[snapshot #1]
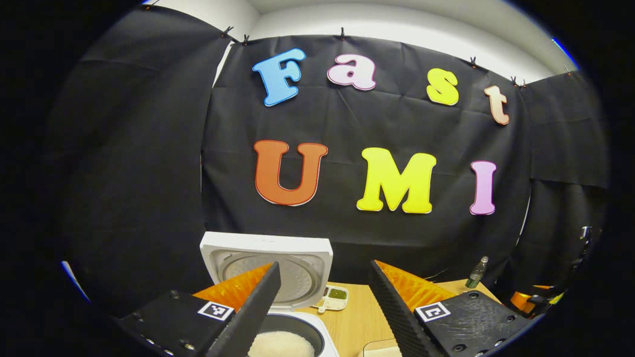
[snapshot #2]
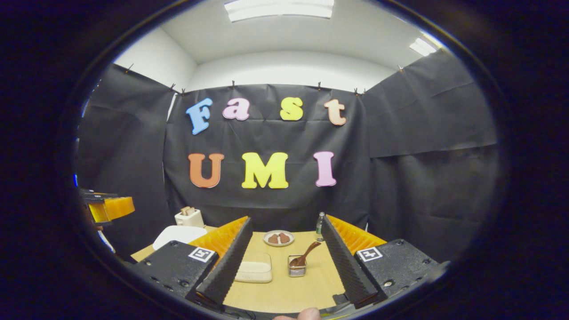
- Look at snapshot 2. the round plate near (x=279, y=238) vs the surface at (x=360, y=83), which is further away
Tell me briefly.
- The surface at (x=360, y=83) is more distant.
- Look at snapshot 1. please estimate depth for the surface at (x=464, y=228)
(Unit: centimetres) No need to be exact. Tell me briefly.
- Around 67 centimetres.
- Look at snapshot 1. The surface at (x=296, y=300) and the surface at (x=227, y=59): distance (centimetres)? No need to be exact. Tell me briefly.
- Just about 124 centimetres.
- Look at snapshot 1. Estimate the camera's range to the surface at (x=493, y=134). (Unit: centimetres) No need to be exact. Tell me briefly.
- I'd say 61 centimetres.
